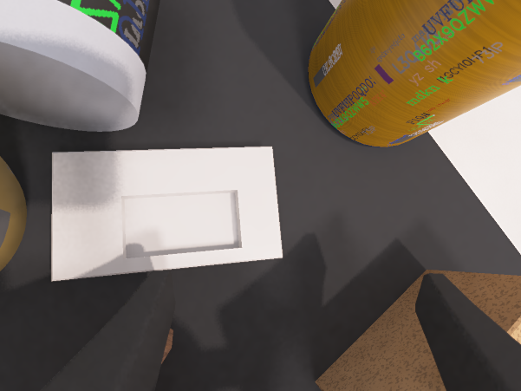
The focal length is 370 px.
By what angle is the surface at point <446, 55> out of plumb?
0°
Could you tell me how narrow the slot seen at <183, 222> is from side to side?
22 millimeters
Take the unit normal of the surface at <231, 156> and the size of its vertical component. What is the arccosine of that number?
0°
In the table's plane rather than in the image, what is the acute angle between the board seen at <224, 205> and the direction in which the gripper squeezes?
6°
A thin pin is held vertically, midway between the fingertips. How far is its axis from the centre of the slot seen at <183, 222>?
39 millimeters
